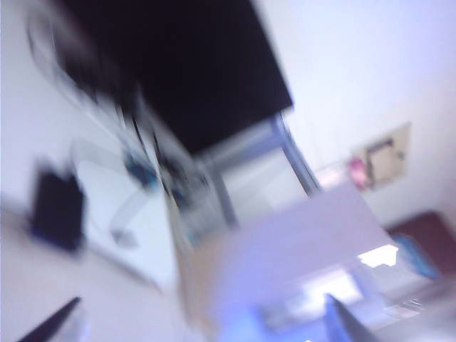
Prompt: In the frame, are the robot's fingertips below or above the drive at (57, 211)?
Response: Below

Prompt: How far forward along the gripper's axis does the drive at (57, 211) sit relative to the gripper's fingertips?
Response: Around 26.9 cm

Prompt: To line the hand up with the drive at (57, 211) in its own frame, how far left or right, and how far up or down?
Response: Left: 21.7 cm, then down: 16.4 cm

